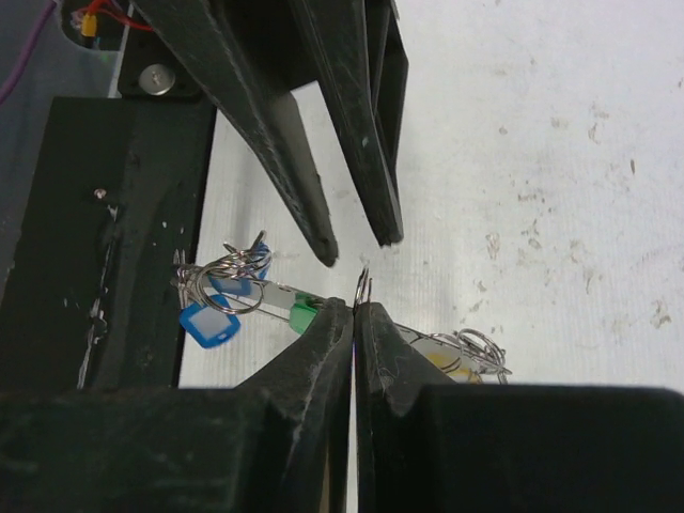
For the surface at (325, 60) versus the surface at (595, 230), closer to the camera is the surface at (325, 60).
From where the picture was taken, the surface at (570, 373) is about 12.8 in away.
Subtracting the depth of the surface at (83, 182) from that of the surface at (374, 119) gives -9.5 in.
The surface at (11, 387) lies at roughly 13.0 in from the camera.
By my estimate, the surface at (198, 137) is 15.1 in from the camera.
